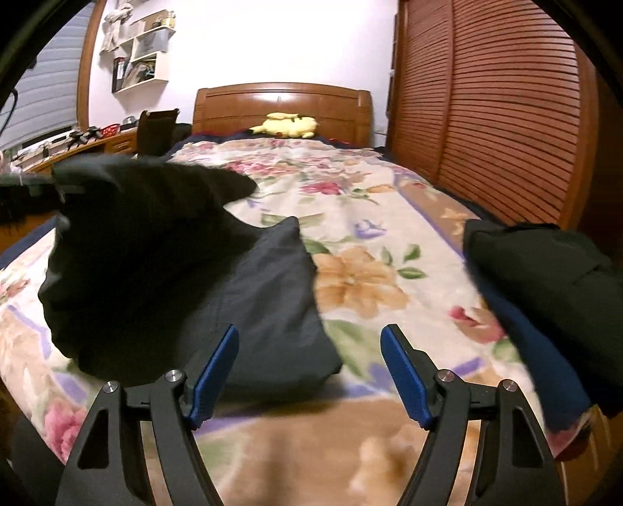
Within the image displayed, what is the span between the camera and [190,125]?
1.635m

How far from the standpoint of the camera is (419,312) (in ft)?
1.037

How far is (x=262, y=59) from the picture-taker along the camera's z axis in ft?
4.687

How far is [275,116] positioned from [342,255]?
60.60 inches

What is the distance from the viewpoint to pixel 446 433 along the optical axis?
0.049 metres

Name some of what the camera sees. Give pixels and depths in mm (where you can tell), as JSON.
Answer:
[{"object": "yellow plush toy", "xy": [287, 126], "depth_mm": 1497}, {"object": "trousers", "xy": [272, 311]}]

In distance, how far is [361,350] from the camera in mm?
254

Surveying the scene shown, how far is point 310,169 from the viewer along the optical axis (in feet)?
3.155

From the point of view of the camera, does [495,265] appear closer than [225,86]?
Yes

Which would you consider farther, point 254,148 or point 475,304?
point 254,148

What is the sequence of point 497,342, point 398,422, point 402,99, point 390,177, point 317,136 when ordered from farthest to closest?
point 317,136 → point 402,99 → point 390,177 → point 497,342 → point 398,422

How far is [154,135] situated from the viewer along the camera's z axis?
112.6 centimetres

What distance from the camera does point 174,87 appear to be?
57.87 inches

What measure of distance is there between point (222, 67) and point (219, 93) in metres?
0.268

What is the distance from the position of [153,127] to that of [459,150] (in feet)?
5.299

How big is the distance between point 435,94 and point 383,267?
41.19 inches

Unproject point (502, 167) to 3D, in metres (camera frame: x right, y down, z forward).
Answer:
(0.593, -0.303, 0.543)

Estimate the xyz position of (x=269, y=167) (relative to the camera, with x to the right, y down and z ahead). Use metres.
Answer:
(-0.179, -0.408, 0.965)
